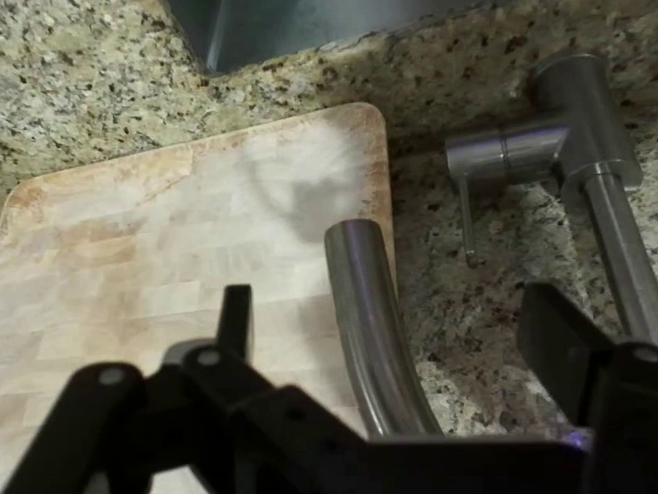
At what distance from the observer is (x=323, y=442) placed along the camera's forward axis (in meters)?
0.087

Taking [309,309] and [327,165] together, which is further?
[327,165]

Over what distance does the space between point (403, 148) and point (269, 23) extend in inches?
6.16

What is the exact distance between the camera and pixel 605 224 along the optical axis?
1.191ft

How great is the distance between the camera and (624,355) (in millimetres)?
126

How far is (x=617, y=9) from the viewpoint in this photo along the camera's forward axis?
40.1cm

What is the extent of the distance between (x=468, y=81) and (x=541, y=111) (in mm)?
63

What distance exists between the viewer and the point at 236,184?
1.512 feet

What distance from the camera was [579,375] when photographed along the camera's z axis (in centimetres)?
13.7

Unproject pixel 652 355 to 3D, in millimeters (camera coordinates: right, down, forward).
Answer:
(67, 23, 124)

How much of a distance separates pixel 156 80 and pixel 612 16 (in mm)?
332

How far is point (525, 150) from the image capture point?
40.1cm

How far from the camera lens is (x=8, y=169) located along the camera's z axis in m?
0.542

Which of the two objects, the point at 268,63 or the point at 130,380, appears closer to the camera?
the point at 130,380

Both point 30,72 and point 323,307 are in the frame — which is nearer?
point 323,307

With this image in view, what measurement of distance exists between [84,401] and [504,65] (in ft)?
1.353

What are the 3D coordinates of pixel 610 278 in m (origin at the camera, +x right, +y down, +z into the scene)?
(0.163, 0.019, 0.347)

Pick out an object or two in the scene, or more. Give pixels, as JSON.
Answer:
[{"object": "spout", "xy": [372, 328]}]
